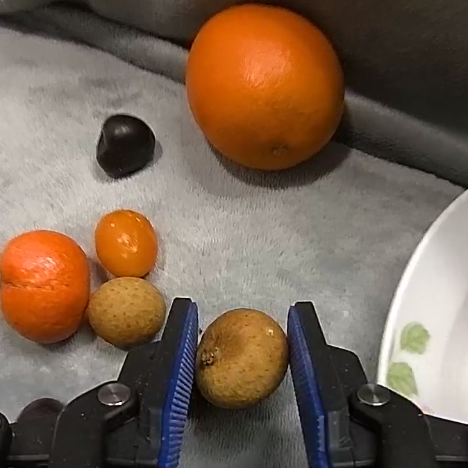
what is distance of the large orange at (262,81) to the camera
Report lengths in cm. 14.7 cm
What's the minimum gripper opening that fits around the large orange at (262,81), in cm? 6.3 cm
